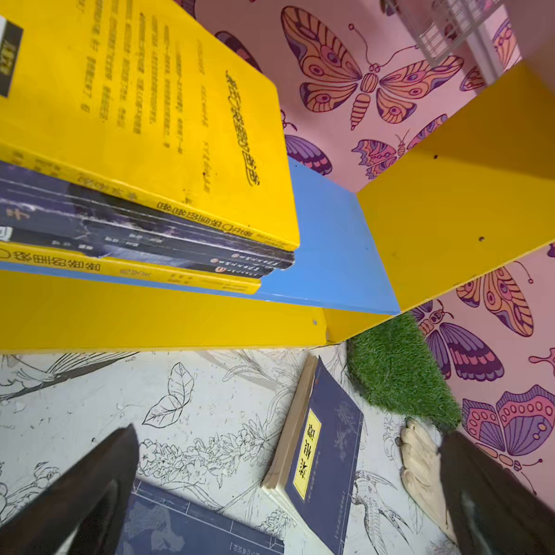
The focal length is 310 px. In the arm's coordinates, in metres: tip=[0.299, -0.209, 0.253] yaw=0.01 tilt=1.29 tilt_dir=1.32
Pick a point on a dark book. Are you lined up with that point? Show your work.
Dark book: pixel (167, 525)
Where the gripper would land if lowered vertically: (72, 517)
Gap right in the image ≈ 0.072 m
Gap up in the image ≈ -0.001 m
Image right, in the arm's axes = (cos(yaw), sin(yaw)) = (cos(0.01), sin(0.01)) = (1.000, 0.010)
Image up, in the arm's axes = (-sin(yaw), cos(yaw)) = (-0.010, 1.000)
Move = gap right × image right + gap up × image up = 0.072 × (1.000, 0.010) + (-0.001) × (-0.010, 1.000) = (0.072, 0.000) m
New position = tip + move = (0.299, -0.209) + (0.072, 0.000) = (0.371, -0.209) m
Length of the move = √(0.072² + 0.000²) = 0.072 m
Lined up (within 0.02 m)? 0.072 ≥ 0.02, so no
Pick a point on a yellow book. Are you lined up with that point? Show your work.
Yellow book: pixel (99, 93)
Where the gripper would land if lowered vertically: (72, 517)
Gap right in the image ≈ -0.096 m (measured parallel to the ground, though from here the point appears right of the landing spot)
Gap up in the image ≈ 0.123 m
Image right, in the arm's axes = (cos(yaw), sin(yaw)) = (cos(0.01), sin(0.01)) = (1.000, 0.010)
Image up, in the arm's axes = (-sin(yaw), cos(yaw)) = (-0.010, 1.000)
Move = gap right × image right + gap up × image up = -0.096 × (1.000, 0.010) + 0.123 × (-0.010, 1.000) = (-0.097, 0.122) m
New position = tip + move = (0.299, -0.209) + (-0.097, 0.122) = (0.202, -0.087) m
Length of the move = √((-0.097)² + 0.122²) = 0.156 m
Lined up (within 0.02 m)? 0.156 ≥ 0.02, so no
